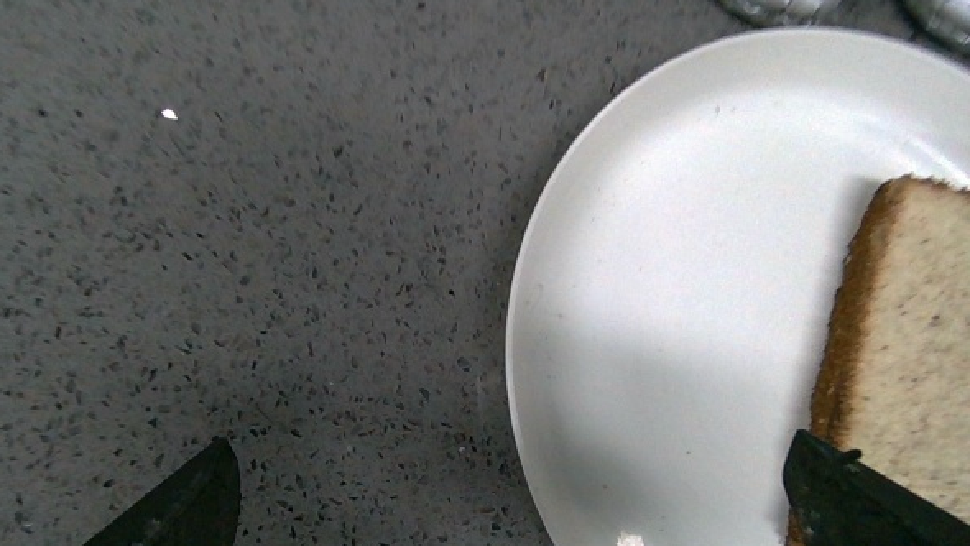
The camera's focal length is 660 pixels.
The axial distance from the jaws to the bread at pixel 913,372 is 62 mm.
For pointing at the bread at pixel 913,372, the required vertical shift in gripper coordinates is down.
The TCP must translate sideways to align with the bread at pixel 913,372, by 112 mm to the right.
